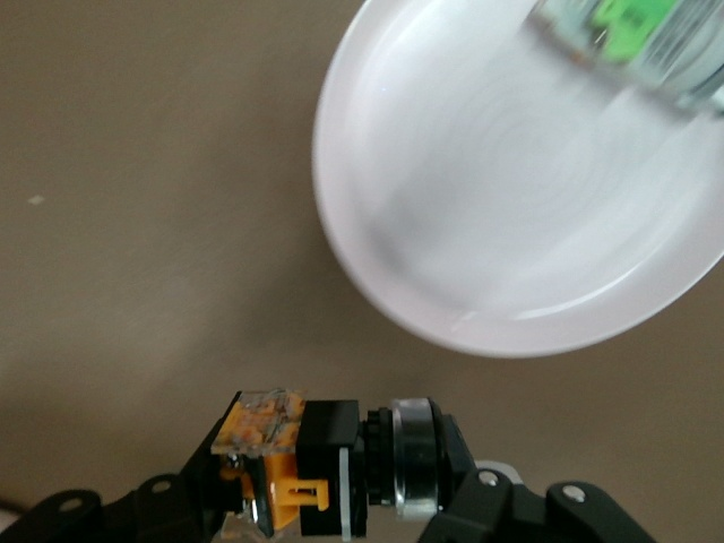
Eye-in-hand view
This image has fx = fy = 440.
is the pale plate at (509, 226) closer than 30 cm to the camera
yes
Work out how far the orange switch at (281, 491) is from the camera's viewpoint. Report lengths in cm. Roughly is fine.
Around 12 cm.
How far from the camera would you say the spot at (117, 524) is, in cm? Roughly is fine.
10 cm from the camera.
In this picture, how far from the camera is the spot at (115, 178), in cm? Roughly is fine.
About 21 cm from the camera.
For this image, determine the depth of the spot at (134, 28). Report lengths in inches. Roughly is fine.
Estimated at 7 in.
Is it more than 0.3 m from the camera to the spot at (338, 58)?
no
